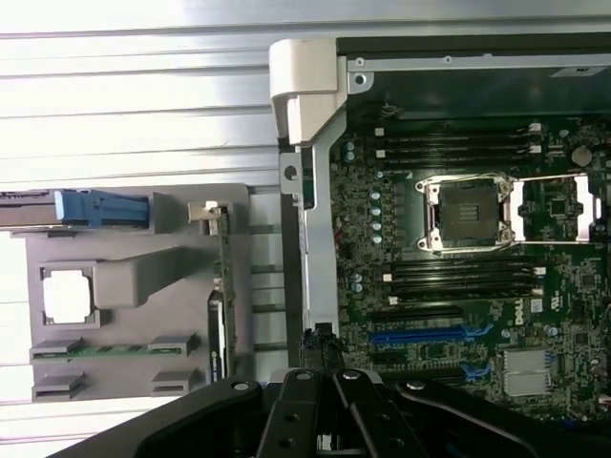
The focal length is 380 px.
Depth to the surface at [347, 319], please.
Approx. 36.3 cm
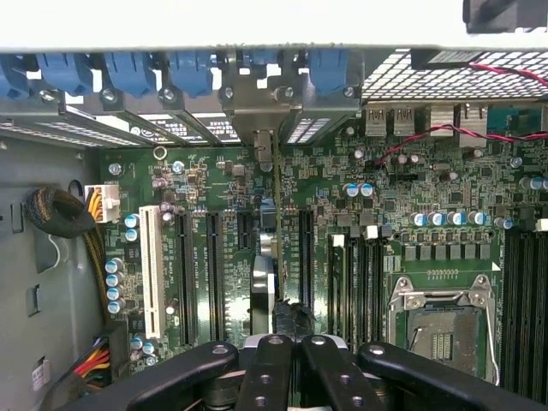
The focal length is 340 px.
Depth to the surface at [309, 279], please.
Approx. 22.9 cm
